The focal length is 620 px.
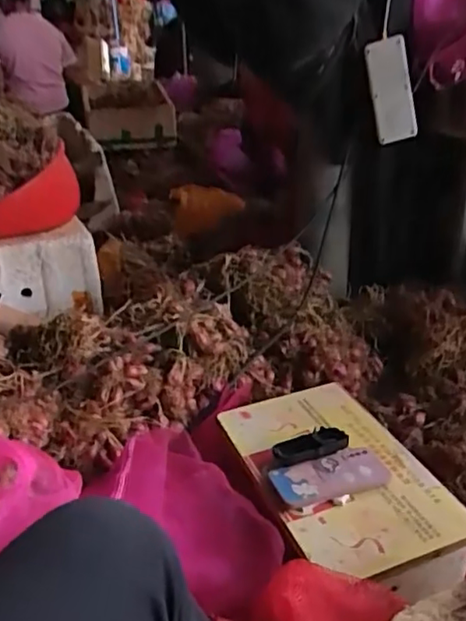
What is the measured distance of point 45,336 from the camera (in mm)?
1146

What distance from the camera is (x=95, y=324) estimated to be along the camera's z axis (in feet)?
3.878

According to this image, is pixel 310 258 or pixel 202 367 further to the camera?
pixel 310 258

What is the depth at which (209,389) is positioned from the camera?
1.153 meters

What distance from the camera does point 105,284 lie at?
1957 millimetres

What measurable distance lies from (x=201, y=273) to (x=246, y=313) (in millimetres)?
158

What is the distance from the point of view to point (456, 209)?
1.557 meters

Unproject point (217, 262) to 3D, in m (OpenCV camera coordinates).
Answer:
(-0.037, -0.105, 1.451)

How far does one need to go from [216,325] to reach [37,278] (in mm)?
692

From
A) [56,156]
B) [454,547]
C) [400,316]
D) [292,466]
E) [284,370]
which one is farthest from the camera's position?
[56,156]

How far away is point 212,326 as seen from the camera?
1.184 metres

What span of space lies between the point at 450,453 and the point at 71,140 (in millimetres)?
1615

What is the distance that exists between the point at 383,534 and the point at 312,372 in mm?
475

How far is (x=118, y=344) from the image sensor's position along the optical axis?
1.186 m

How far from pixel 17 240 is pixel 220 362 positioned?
740 mm

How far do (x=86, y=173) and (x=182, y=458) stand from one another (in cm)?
144.1

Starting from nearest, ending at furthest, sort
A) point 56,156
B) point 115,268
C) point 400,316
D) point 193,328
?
point 193,328, point 400,316, point 56,156, point 115,268

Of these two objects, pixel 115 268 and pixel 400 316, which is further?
pixel 115 268

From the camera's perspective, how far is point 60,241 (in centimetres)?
163.9

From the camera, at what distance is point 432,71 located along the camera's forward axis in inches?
53.36

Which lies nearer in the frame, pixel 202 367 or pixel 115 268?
pixel 202 367

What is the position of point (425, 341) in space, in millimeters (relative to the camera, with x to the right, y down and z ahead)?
(424, 71, 1364)

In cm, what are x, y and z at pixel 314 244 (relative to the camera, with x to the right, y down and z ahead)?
(19.7, -15.6, 153.1)
